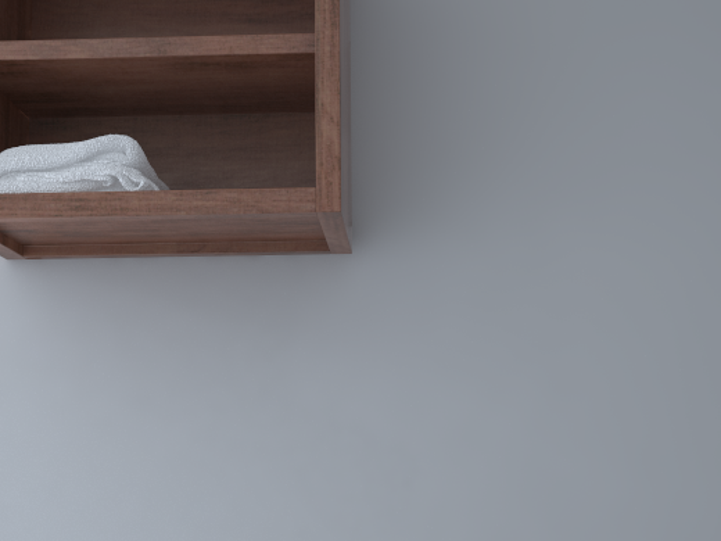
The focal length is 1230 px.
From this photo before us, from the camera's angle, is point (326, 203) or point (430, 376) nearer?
point (326, 203)

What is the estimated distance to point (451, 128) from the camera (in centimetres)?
231

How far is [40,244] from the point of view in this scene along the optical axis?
7.42 feet

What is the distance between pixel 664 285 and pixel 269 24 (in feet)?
2.89

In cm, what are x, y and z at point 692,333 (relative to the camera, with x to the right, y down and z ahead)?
(60, 11, 222)

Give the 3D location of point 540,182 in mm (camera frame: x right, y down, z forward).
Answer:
(332, -162, 2282)

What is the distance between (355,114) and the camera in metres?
2.32

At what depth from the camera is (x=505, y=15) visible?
2.34 m

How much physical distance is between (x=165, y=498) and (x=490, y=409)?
609 millimetres

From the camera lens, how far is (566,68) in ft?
7.61

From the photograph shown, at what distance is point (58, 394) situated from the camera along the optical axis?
2.25 metres

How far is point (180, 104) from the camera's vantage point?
2253 millimetres

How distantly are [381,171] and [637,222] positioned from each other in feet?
1.57

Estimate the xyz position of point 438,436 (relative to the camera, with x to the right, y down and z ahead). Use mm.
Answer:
(141, 299, 2211)

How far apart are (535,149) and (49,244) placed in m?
0.92

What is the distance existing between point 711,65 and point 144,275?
112 centimetres

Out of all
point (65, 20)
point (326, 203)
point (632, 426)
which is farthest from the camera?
point (65, 20)

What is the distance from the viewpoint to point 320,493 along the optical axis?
2.20 meters

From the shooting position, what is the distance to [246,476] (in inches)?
87.1

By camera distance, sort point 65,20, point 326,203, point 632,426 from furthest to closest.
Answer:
point 65,20
point 632,426
point 326,203

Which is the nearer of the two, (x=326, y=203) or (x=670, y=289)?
(x=326, y=203)

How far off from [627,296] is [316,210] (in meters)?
0.65
